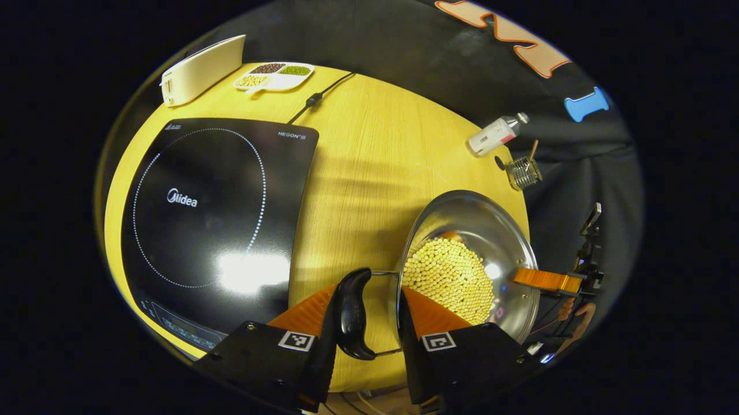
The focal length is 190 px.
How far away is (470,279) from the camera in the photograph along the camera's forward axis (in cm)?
22.7

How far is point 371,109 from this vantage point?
1.048 ft

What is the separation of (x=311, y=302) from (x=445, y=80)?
20.94 inches

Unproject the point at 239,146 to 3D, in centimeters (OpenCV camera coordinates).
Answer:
(-14.7, -8.1, 15.7)

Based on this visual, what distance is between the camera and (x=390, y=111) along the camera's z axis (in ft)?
1.122

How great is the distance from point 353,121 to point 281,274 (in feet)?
0.952

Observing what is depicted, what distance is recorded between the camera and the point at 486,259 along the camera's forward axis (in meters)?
0.250

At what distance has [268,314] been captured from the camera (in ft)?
0.395

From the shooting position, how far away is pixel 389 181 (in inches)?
11.08

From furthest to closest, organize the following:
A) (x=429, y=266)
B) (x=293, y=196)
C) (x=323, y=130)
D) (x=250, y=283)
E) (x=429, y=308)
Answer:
(x=323, y=130)
(x=429, y=266)
(x=293, y=196)
(x=250, y=283)
(x=429, y=308)

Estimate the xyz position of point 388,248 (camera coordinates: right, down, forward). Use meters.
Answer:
(0.024, 0.059, 0.245)

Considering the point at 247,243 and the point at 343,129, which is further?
the point at 343,129

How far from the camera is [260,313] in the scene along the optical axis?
11.8 centimetres

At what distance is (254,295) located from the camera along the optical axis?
123mm

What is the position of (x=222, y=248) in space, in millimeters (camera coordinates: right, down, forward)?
(-137, 40, 127)

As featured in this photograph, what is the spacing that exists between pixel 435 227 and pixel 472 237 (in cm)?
8.1

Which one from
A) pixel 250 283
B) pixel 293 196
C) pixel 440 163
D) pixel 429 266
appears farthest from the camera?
pixel 440 163

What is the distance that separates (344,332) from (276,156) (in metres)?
0.191

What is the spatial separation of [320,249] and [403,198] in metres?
0.150

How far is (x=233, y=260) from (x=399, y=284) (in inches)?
5.74

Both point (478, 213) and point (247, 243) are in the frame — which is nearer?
point (247, 243)

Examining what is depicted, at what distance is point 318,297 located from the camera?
0.383ft

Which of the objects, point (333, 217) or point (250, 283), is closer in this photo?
point (250, 283)
